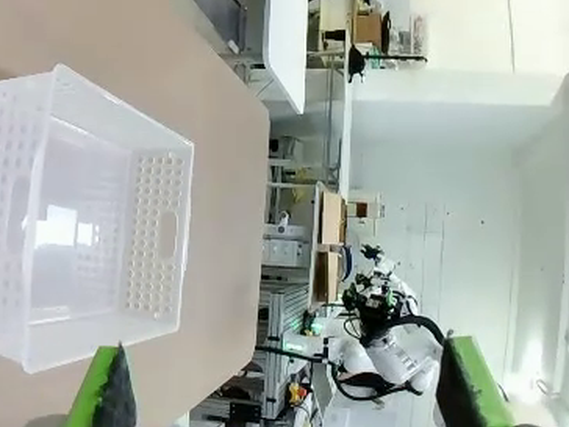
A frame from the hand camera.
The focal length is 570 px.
Q: Please compare the point at (78,66) and the point at (515,362) and say which is nearer to the camera.
A: the point at (78,66)
Q: i need the depth for the basket at (158,238)
In metres, please.
A: 0.62 metres
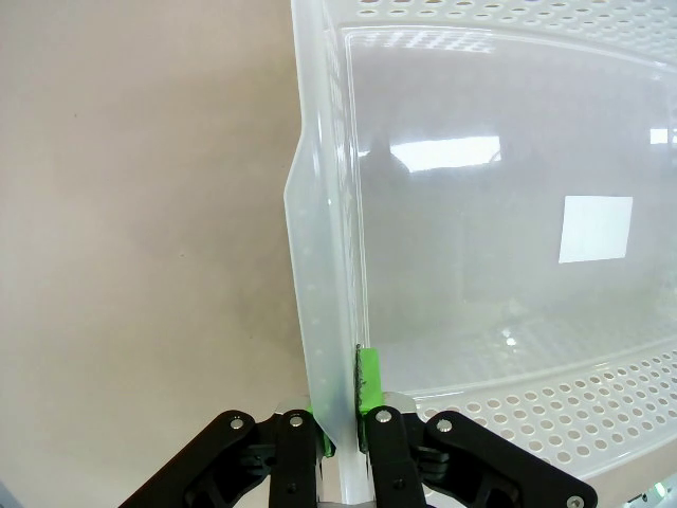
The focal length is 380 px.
Q: Please compare the white label at (595,229) and the point at (287,23) and say which is nearer to the camera.
A: the point at (287,23)
Q: i need the depth for the point at (431,278)
In metres, please.
A: 0.17 metres
